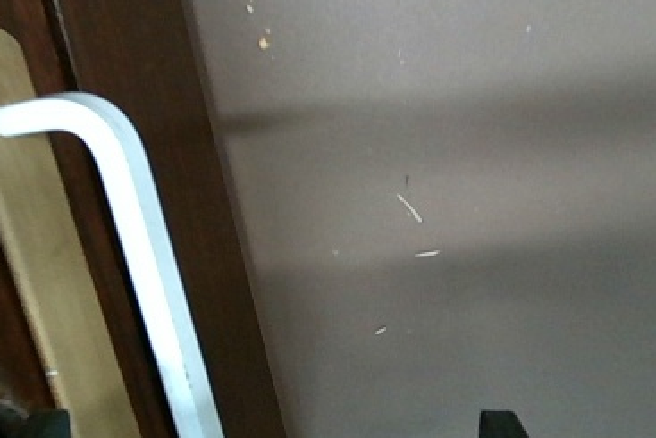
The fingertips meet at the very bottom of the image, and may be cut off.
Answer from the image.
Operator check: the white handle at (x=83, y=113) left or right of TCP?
left
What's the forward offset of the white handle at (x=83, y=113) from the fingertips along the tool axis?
1.5 centimeters
